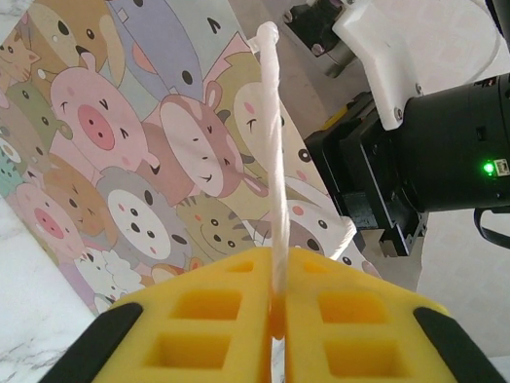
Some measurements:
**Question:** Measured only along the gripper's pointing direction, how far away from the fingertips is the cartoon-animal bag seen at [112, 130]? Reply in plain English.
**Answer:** Depth-wise, along the approach, the cartoon-animal bag seen at [112, 130] lies in front of the fingers by 107 mm.

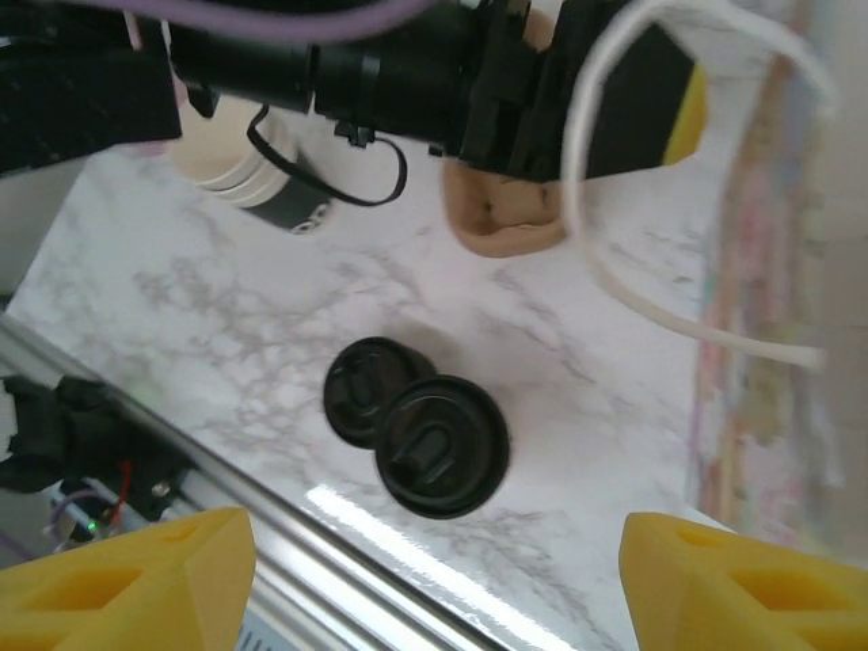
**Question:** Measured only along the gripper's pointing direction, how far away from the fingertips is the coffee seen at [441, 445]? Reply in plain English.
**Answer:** Depth-wise, along the approach, the coffee seen at [441, 445] lies in front of the fingers by 193 mm.

